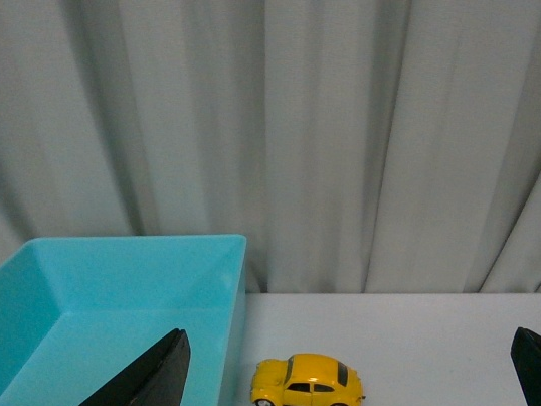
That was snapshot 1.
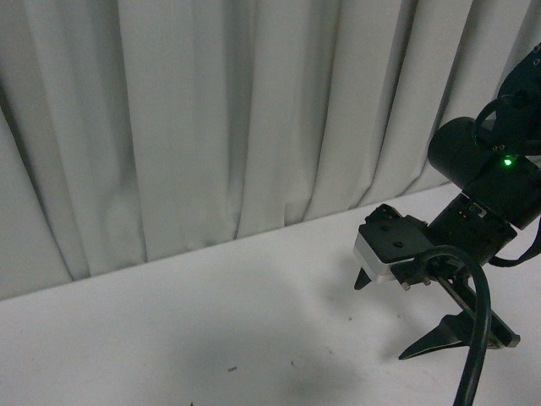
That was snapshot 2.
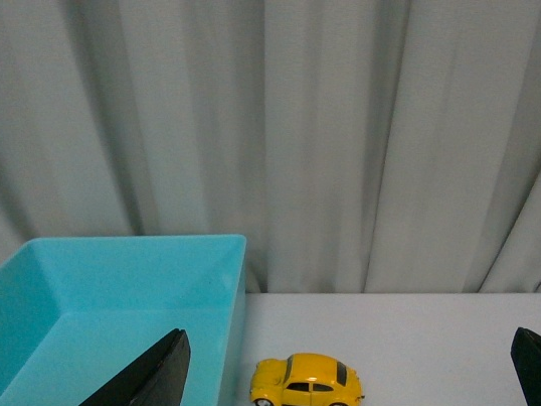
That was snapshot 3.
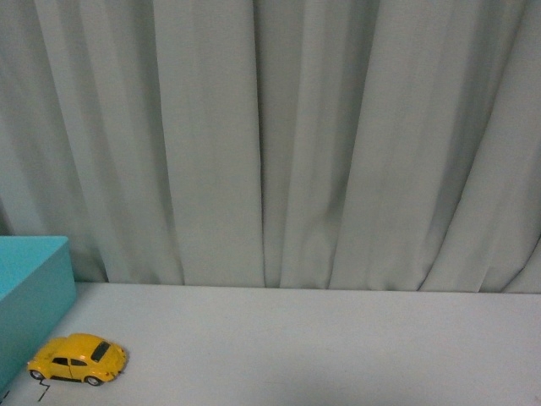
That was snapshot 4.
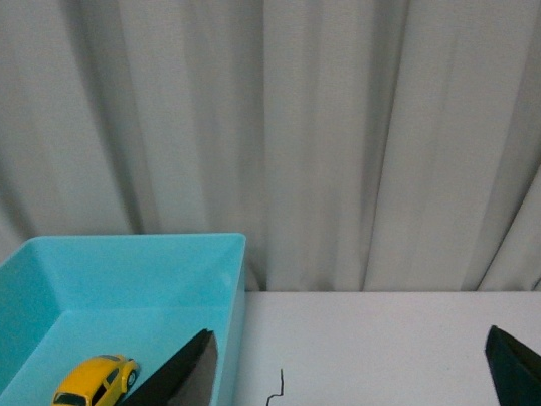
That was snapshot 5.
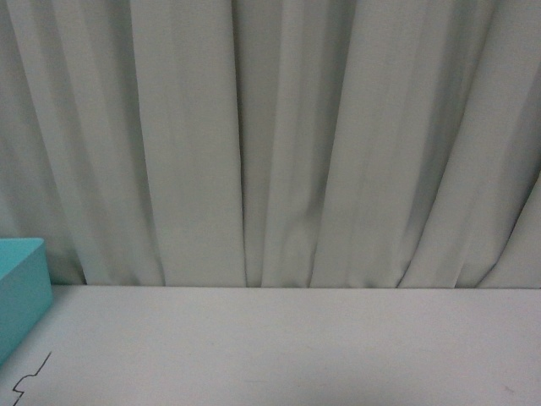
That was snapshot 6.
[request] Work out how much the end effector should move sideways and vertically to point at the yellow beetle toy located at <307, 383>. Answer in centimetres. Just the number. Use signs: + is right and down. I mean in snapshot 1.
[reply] -1.0, 21.6
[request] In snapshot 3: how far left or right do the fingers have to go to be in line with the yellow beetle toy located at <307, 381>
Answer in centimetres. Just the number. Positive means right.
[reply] -1.0
